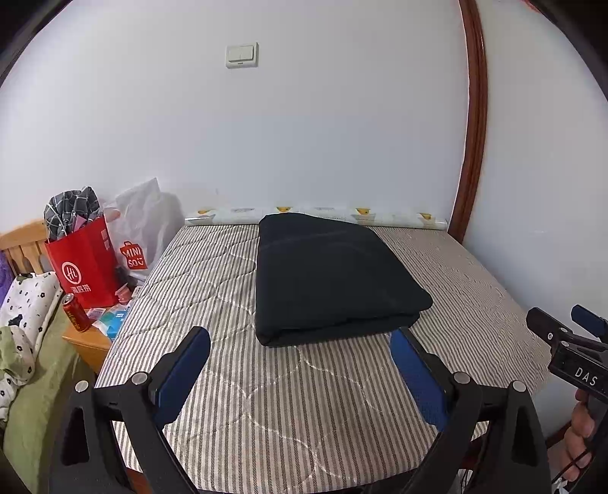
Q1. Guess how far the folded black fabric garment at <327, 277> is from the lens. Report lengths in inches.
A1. 13.8 inches

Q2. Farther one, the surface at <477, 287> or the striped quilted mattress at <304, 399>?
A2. the surface at <477, 287>

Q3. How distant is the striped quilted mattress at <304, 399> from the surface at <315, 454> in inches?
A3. 3.0 inches

